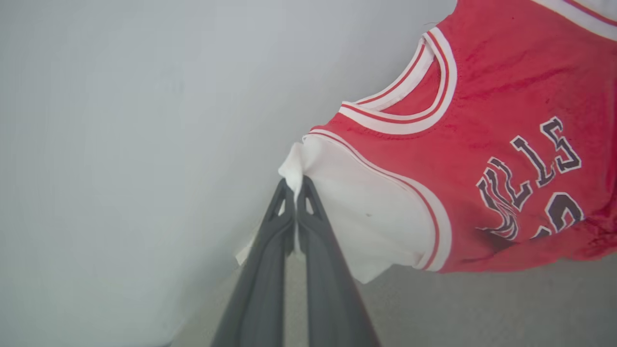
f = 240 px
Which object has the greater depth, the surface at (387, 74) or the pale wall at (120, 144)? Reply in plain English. Of the two, the surface at (387, 74) and the pale wall at (120, 144), the farther is the surface at (387, 74).
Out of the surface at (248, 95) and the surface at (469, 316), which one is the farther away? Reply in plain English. Of the surface at (248, 95) and the surface at (469, 316), the more distant from the viewpoint is the surface at (248, 95).
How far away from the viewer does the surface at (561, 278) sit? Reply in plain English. The surface at (561, 278) lies at roughly 0.259 m from the camera.
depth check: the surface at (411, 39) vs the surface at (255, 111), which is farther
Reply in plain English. Looking at the surface at (411, 39) and the surface at (255, 111), the one further back is the surface at (411, 39).
